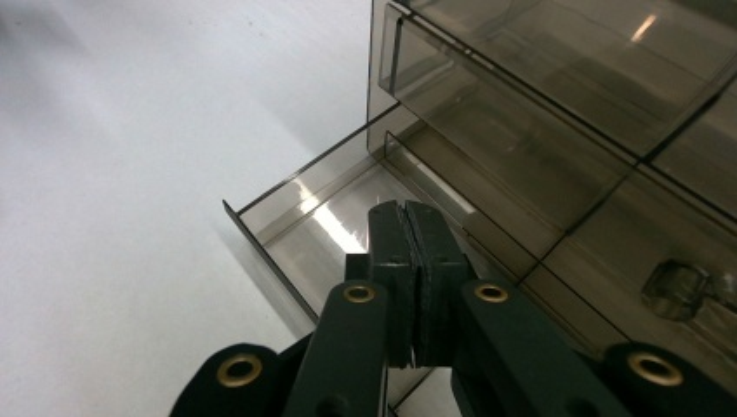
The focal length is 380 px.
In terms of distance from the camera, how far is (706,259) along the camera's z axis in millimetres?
79

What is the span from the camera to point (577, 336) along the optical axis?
0.12 meters

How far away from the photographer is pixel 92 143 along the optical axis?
0.555 ft

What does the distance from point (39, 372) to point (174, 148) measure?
95 millimetres

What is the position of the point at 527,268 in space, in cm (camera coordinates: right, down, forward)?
(5.4, 2.0, 12.7)

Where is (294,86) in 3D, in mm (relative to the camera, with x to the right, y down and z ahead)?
(-37, -62, 190)

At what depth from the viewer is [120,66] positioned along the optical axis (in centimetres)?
19.6

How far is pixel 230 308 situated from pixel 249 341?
0.55 inches

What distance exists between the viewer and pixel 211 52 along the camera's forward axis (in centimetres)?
20.2

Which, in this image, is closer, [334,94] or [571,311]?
[571,311]

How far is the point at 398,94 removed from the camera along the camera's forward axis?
0.415 feet

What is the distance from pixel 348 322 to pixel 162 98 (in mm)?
173

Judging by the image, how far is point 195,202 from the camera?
154 millimetres

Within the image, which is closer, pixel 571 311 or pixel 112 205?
pixel 571 311

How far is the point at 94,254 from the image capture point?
142 millimetres

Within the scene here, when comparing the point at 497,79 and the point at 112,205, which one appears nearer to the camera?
the point at 497,79

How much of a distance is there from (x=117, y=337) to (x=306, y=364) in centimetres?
10.8
